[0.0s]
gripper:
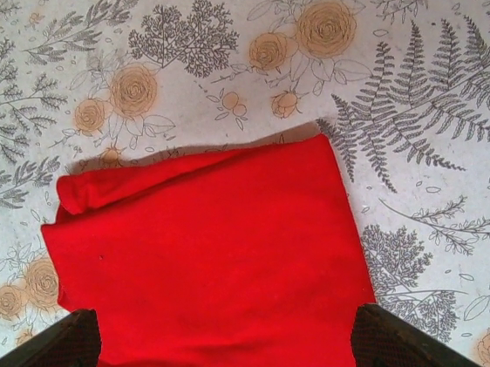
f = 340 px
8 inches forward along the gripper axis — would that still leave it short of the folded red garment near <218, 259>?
no
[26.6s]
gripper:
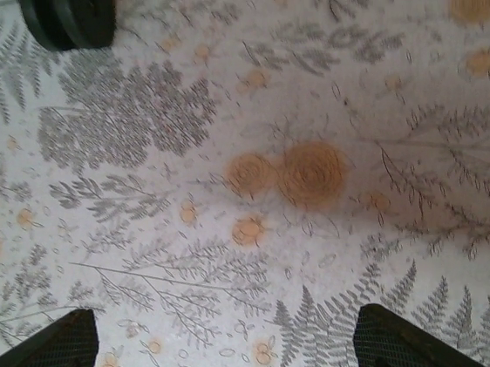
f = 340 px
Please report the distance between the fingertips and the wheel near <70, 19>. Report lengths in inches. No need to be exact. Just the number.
9
